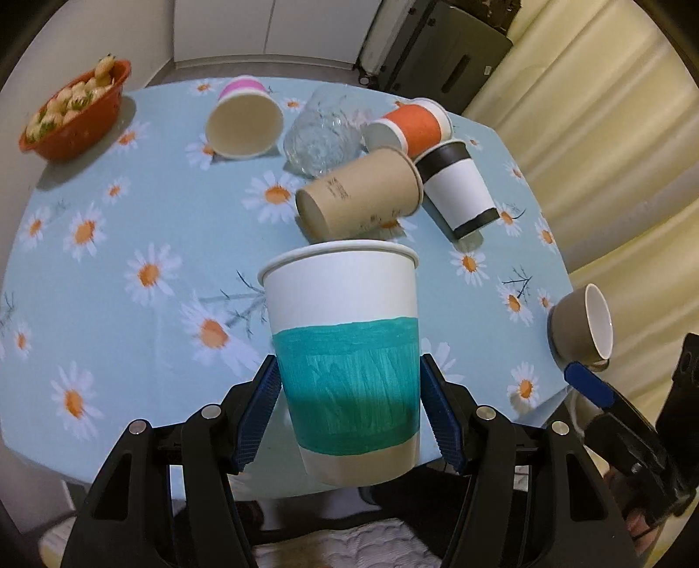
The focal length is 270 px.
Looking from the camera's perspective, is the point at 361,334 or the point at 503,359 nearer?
the point at 361,334

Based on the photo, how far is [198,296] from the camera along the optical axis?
0.596ft

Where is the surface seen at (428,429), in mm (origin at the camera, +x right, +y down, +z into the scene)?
(65, 113, 197)

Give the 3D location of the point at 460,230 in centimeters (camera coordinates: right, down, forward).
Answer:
(11.2, -6.3, 25.4)

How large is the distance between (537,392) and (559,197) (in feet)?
2.678

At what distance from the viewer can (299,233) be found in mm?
225

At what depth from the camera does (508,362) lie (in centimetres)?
24.5

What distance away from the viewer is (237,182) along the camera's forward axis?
22.4cm

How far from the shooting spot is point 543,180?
738 millimetres

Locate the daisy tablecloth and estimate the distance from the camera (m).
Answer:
(131, 245), 0.174 m

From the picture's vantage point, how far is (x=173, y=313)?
171 mm

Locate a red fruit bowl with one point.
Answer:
(74,114)

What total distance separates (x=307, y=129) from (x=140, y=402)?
0.258 metres

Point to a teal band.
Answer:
[347, 363]

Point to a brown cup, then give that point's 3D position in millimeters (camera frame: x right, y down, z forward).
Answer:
(363, 192), at (9, -73, 190)

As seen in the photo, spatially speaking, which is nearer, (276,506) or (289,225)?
(289,225)

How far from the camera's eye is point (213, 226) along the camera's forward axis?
20.3 cm

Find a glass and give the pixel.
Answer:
(321, 136)

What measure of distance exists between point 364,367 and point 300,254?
4.5cm

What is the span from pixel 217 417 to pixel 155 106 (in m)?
0.401

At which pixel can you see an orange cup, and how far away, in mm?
[411,127], 244 mm

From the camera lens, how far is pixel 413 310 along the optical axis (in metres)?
0.104

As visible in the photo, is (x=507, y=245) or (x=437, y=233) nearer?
(x=437, y=233)
